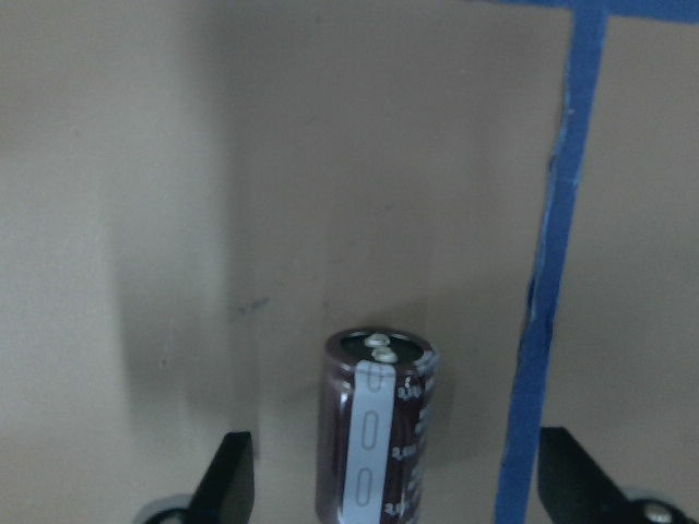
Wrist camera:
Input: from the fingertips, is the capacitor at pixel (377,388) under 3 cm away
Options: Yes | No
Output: No
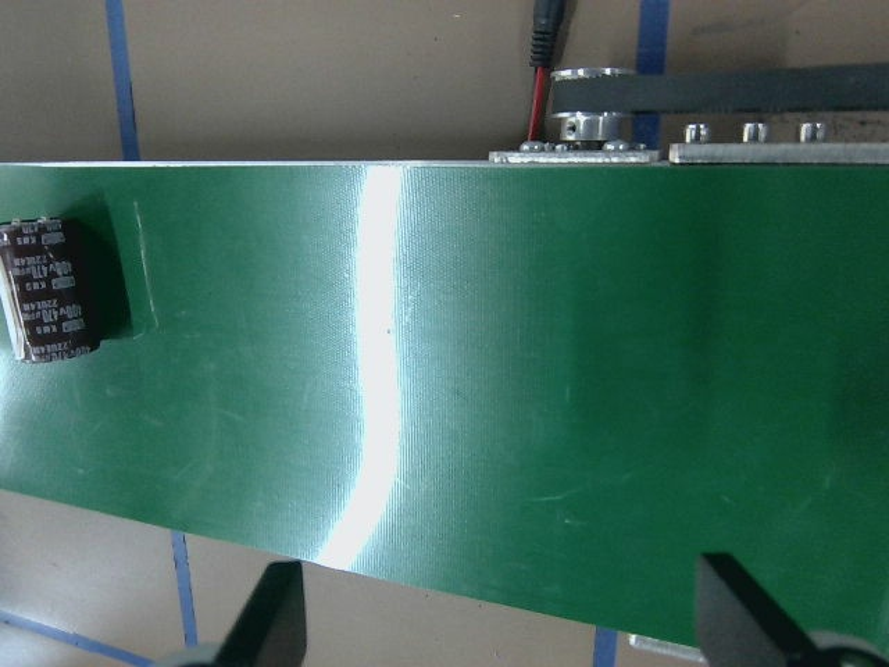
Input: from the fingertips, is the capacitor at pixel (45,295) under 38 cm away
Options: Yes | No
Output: Yes
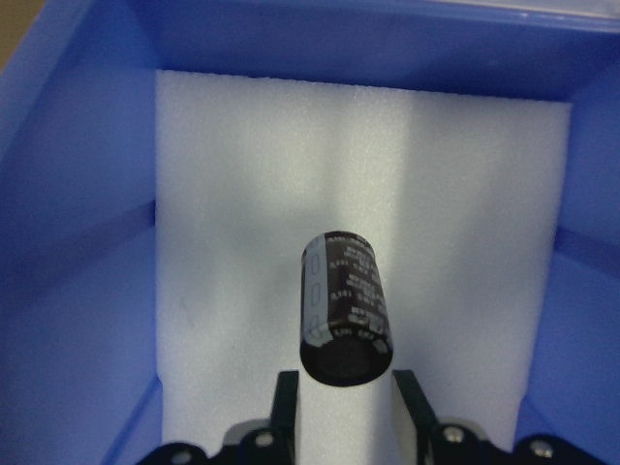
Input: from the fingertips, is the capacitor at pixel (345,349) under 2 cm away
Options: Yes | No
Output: No
